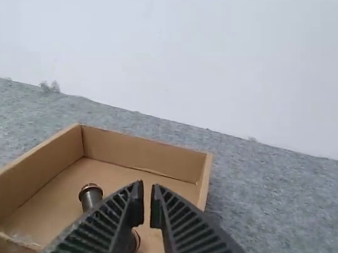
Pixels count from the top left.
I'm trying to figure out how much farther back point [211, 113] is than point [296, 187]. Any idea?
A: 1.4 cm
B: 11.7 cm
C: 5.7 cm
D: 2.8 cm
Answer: B
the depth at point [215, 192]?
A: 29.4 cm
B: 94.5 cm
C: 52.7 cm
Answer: A
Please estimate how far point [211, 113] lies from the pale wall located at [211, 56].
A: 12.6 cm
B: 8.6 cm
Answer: B
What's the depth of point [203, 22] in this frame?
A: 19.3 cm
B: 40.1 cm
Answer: B
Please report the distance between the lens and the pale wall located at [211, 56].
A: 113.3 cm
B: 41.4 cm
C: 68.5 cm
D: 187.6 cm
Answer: B
